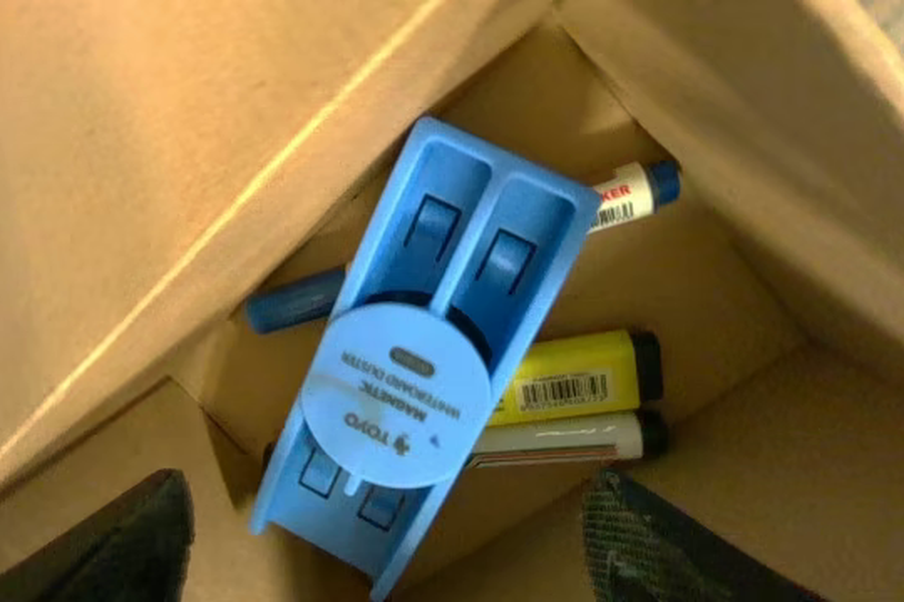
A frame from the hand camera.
> Was the camera aimed too far left to have the box near (29, 260) centred?
no
> Is a left pan the correct fix for the blue-capped marker near (643, 189) being off-centre?
no
